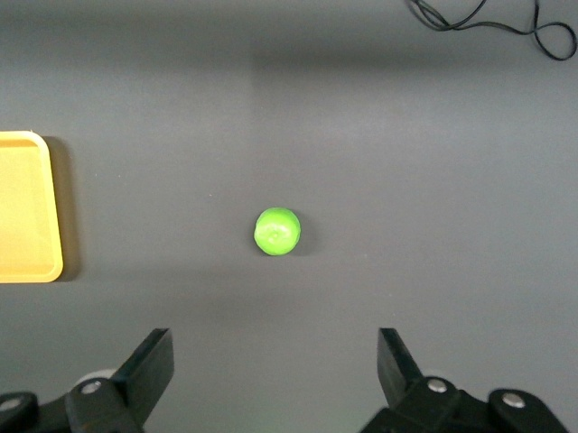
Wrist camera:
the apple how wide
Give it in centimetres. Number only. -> 8
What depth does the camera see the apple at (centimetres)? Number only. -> 55
